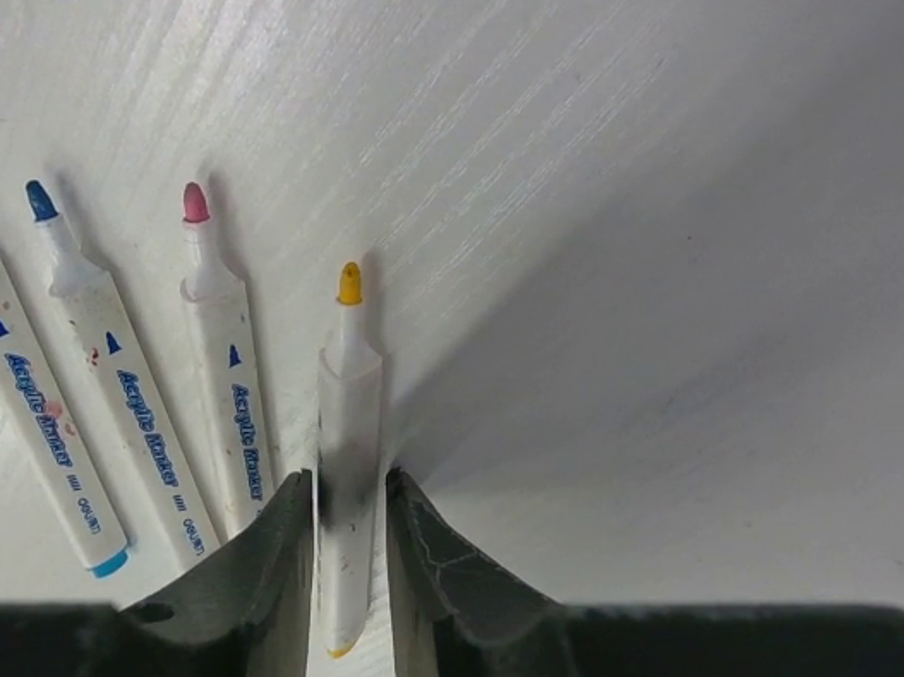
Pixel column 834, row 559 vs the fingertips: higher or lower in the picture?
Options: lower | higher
lower

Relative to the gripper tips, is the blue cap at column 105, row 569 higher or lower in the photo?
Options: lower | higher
lower

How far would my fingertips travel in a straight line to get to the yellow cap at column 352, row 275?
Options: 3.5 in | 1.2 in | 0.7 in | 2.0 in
2.0 in

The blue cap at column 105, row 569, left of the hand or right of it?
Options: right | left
left

